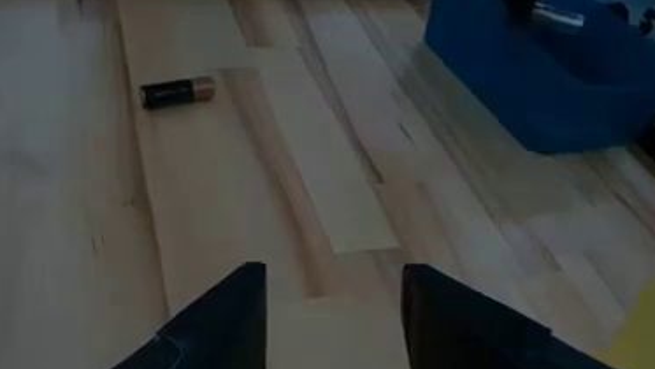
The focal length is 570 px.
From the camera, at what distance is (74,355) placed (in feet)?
0.758

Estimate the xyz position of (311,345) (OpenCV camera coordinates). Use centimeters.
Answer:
(-0.8, 7.5, 26.5)

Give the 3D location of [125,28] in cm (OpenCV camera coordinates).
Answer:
(-15.0, -11.5, 41.2)

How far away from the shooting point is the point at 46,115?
1.077 feet

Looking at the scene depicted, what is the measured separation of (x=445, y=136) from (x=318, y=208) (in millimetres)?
131

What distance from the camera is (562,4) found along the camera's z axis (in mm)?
509

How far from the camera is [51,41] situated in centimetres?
38.0

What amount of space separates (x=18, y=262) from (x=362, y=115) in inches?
9.63

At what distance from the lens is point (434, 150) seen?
399 millimetres

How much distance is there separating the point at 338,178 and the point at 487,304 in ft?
0.879

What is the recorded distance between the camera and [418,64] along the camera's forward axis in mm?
482

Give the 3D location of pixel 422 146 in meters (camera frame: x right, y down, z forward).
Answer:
(0.064, -0.026, 0.399)

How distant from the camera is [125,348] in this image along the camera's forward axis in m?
0.239

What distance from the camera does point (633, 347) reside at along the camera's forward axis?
29.3 cm

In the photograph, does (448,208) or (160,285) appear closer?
(160,285)

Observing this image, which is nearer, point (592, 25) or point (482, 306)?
point (482, 306)

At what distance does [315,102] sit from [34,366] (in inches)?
9.91

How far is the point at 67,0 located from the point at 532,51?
340 millimetres

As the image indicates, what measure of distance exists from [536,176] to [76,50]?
12.98 inches

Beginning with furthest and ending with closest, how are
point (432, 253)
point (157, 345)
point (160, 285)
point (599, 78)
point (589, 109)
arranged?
point (599, 78) > point (589, 109) > point (432, 253) > point (160, 285) > point (157, 345)

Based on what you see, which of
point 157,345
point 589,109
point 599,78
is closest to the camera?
point 157,345

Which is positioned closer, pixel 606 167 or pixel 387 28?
pixel 606 167

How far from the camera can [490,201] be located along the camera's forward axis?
0.375 metres
